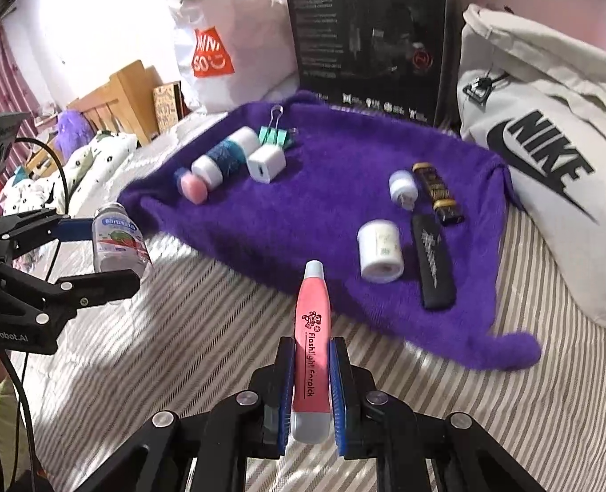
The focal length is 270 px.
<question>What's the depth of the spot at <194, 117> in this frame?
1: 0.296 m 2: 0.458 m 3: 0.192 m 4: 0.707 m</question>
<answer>2: 0.458 m</answer>
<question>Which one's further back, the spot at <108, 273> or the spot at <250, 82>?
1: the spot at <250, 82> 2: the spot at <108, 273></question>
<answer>1: the spot at <250, 82></answer>
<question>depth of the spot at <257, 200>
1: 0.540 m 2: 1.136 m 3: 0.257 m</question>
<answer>3: 0.257 m</answer>
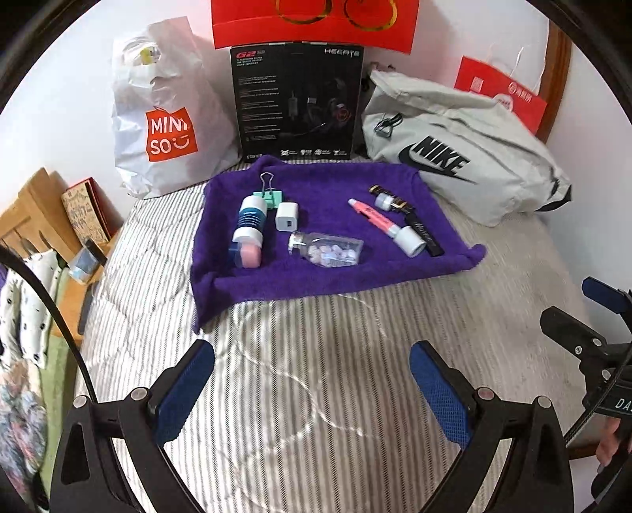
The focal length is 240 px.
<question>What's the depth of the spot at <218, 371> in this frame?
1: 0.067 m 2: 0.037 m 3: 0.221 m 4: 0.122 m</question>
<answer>3: 0.221 m</answer>
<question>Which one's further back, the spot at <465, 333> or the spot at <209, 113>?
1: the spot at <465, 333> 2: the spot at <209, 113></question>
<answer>2: the spot at <209, 113></answer>
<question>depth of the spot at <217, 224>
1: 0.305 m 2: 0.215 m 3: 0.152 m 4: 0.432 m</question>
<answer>1: 0.305 m</answer>
